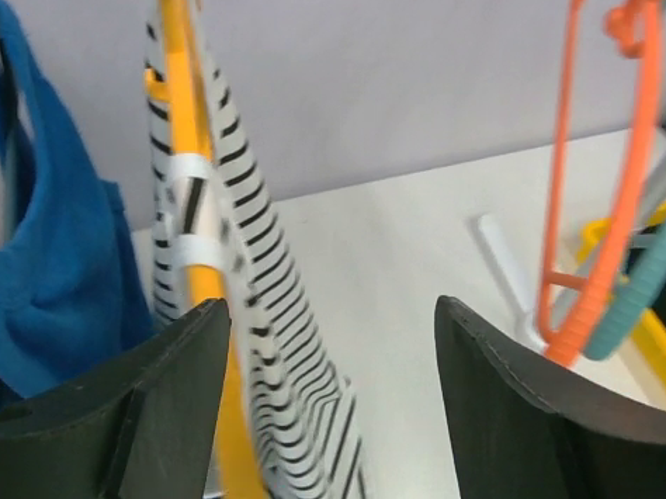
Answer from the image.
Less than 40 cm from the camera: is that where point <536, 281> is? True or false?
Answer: False.
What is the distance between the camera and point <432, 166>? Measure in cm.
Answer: 87.2 cm.
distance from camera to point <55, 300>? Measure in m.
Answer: 0.247 m.
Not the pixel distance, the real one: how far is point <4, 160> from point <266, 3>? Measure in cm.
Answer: 33.2 cm.
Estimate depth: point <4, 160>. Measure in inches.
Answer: 12.6 in.
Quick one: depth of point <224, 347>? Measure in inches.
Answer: 5.7 in.
